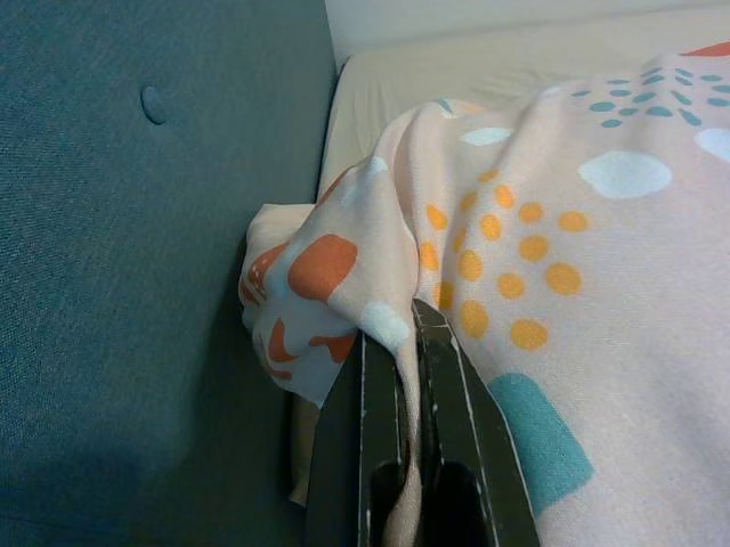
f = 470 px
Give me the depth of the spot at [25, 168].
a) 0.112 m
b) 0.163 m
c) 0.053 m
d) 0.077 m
b) 0.163 m
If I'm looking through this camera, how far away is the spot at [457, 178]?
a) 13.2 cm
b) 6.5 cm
a) 13.2 cm
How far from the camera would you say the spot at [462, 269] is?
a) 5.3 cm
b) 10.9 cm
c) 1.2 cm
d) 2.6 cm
b) 10.9 cm
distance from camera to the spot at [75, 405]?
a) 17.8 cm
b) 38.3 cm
a) 17.8 cm
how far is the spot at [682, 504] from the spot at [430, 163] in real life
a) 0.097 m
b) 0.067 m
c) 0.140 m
a) 0.097 m
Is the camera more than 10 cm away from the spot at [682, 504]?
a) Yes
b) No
b) No
